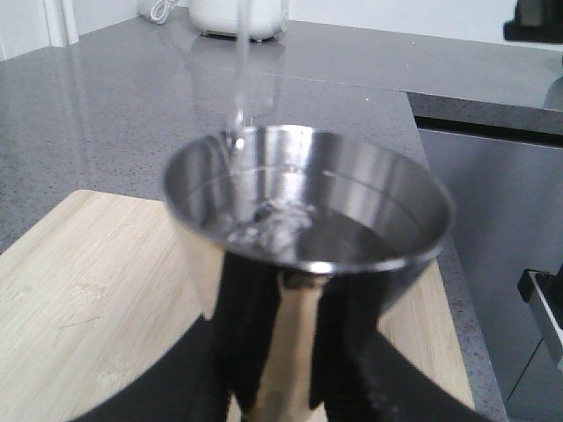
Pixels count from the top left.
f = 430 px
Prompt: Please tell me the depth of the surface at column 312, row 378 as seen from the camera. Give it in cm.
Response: 8.5 cm

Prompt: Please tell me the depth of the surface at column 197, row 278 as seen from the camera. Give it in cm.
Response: 7.8 cm

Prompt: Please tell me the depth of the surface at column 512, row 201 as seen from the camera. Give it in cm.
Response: 78.5 cm

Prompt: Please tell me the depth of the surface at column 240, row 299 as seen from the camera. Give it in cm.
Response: 7.0 cm

